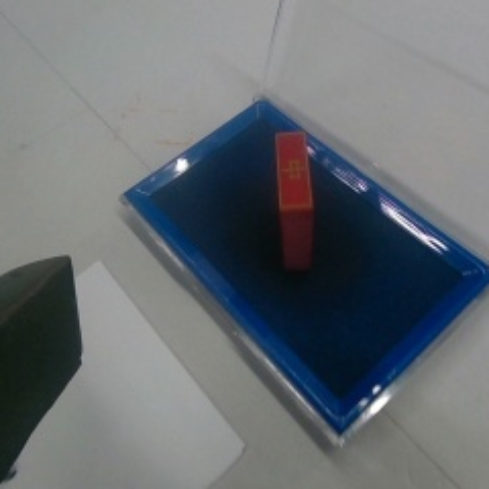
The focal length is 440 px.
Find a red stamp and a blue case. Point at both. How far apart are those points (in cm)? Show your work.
Red stamp: at (294, 198), depth ≈ 13.9 cm
Blue case: at (394, 306), depth ≈ 16.1 cm
Difference across the image ≈ 5.3 cm
Depth difference = 16.1 - 13.9 = 2.2 cm
Total distance = √(difference across the image² + depth difference²) = √(5.3² + 2.2²) = 5.7 cm
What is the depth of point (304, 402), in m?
0.149
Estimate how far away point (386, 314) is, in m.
0.159
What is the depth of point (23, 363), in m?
0.071
